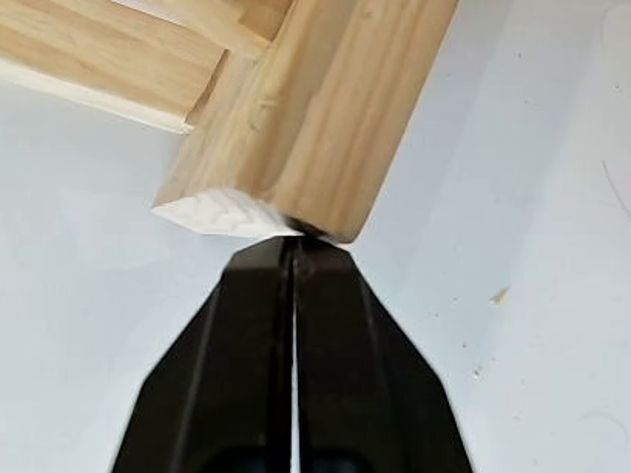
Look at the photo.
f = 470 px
(1) Please tell me the depth of the surface at (408, 381) as seen from the camera.
Solution: 2.5 inches
(2) How far is the surface at (313, 34) located from the surface at (534, 22)?
Solution: 6.8 inches
(3) What's the distance from my viewpoint to the surface at (562, 430)?
Solution: 7.4 inches
(4) How far off is the surface at (534, 22) from whoever took this picture?
Solution: 8.6 inches
(5) What's farther from the viewpoint: the surface at (313, 34) or the surface at (597, 433)?
Solution: the surface at (597, 433)
